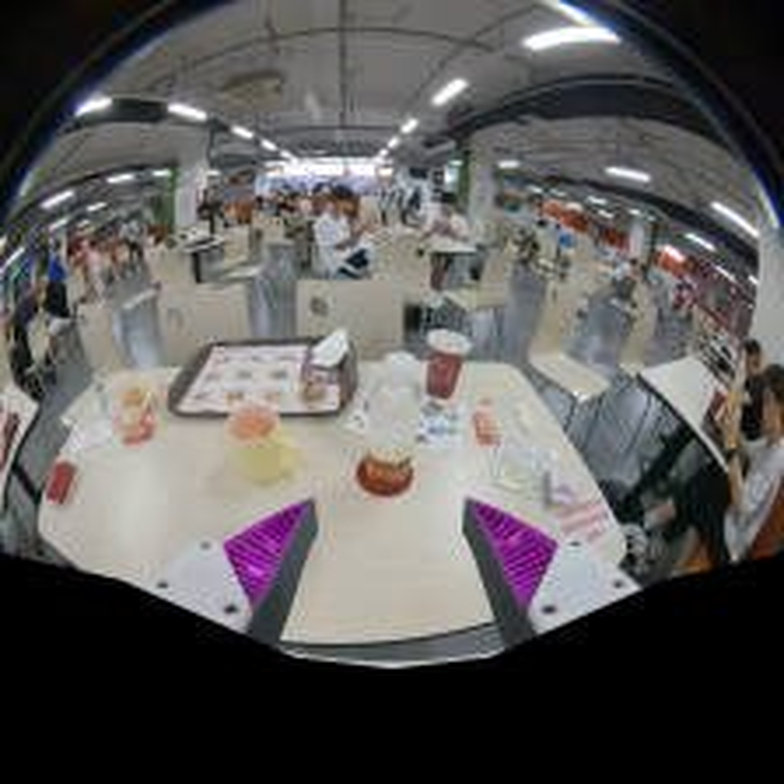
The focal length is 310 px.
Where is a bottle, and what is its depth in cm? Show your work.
Pixel: (397, 411)
Edges: (372, 421), (418, 421)
Size in pixels = 418 − 372 = 46 px
True size ≈ 5.6 cm
Depth = focal length × true size ÷ size in pixels = 310 × 5.6 ÷ 46 = 37.7 cm
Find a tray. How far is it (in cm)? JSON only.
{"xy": [348, 372], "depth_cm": 65.0}
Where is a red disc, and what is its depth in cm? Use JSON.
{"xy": [362, 477], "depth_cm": 46.3}
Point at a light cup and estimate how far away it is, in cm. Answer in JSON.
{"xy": [260, 449], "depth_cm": 39.7}
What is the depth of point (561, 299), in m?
1.38
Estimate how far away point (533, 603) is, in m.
0.06
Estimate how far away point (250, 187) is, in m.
5.78
